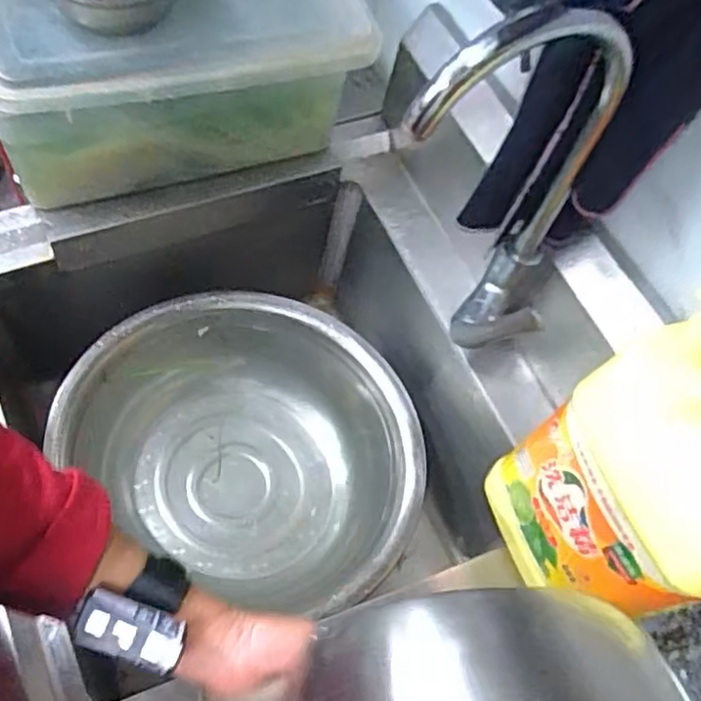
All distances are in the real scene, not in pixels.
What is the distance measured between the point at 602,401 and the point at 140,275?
22.62 inches

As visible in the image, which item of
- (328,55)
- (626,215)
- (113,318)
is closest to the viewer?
(626,215)

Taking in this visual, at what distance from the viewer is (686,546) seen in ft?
1.558

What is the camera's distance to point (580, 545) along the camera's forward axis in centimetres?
55.4

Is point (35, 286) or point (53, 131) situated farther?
point (35, 286)

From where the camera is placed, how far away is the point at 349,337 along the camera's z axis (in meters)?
0.902

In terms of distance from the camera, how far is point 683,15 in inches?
20.84

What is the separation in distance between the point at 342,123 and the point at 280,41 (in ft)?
0.652

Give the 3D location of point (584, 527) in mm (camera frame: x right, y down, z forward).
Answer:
(189, 153, 547)

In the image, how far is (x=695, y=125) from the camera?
2.066 feet

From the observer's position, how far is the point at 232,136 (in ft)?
2.666

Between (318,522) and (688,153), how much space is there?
1.805 ft

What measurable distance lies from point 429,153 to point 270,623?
69.8cm

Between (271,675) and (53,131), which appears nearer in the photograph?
(271,675)

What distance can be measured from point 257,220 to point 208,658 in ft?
2.029

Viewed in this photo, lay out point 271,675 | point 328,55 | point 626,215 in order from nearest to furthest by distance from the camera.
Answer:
point 271,675 → point 626,215 → point 328,55

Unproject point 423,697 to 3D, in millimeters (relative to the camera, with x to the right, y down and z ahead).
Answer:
(36, 171, 293)

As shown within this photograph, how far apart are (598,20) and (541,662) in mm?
406

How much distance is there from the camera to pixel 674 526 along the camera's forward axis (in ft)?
1.591

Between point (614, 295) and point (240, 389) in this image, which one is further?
point (240, 389)

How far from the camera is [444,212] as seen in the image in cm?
89.2

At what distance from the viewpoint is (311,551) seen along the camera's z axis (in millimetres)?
829

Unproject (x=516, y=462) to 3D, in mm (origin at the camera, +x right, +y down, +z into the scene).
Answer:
(155, 116, 638)
